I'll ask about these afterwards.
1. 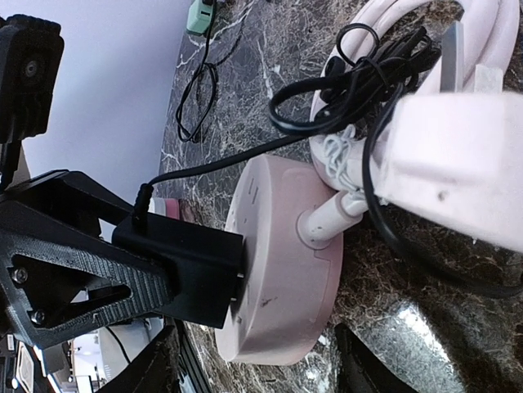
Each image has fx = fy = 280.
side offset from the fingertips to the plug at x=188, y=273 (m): 0.024 to the left
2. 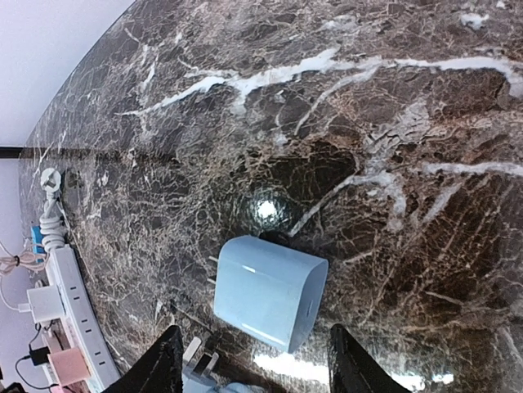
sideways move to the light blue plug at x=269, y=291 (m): 0.006 to the right
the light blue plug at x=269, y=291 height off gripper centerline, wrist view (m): 0.008 up
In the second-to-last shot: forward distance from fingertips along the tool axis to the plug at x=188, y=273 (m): 0.012
